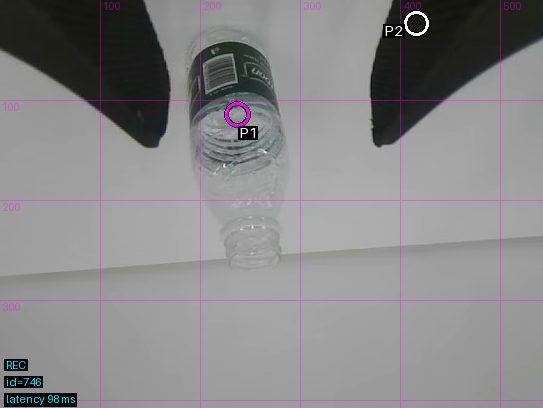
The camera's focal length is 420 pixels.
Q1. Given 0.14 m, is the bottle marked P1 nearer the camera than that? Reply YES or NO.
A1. NO

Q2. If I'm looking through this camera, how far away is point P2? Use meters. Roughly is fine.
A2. I'd estimate 0.09 m.

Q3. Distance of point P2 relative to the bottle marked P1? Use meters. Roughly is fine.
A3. Around 0.16 m.

